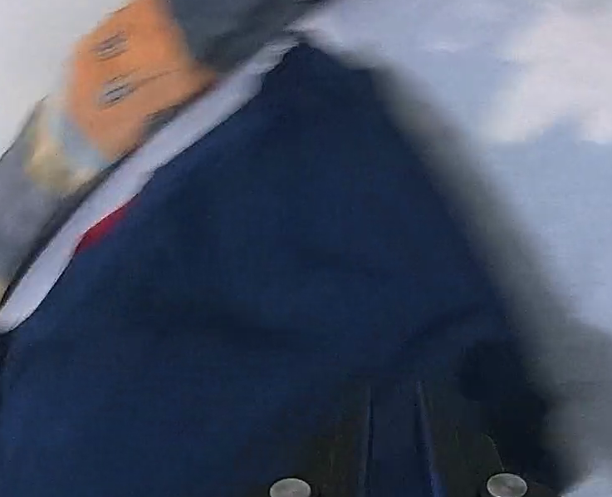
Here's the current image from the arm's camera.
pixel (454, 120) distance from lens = 9.4 in
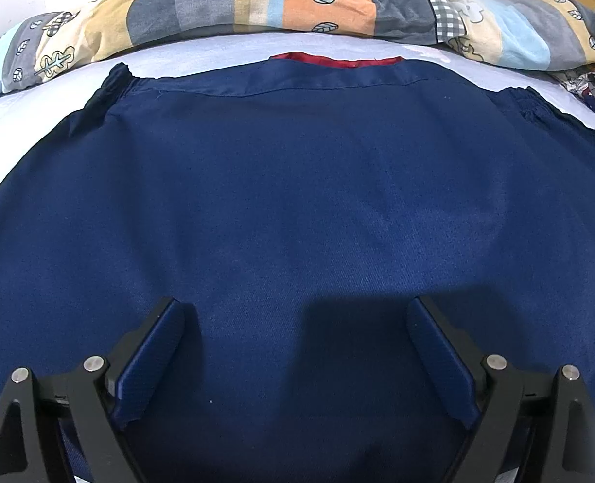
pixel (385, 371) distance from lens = 3.6 in
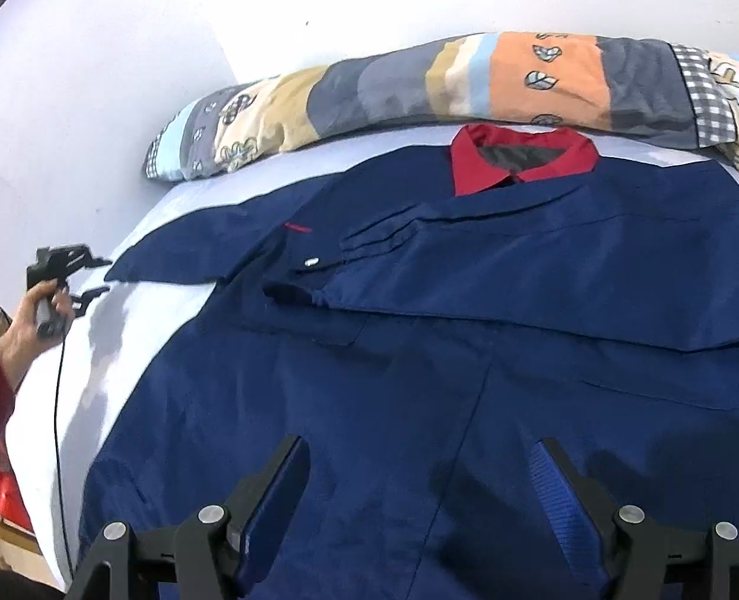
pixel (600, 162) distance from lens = 12.0 in
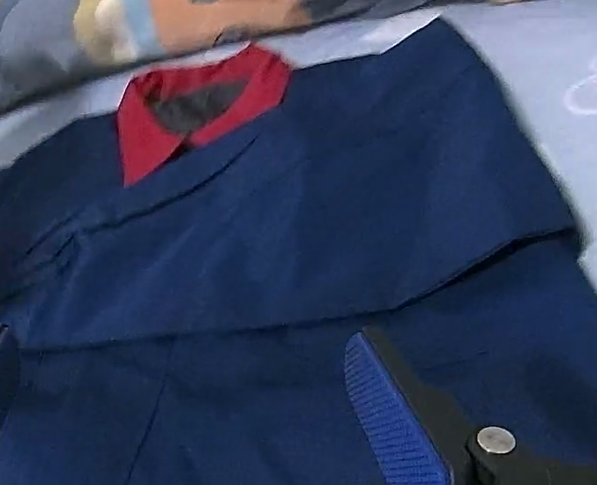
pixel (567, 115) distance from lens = 13.5 in
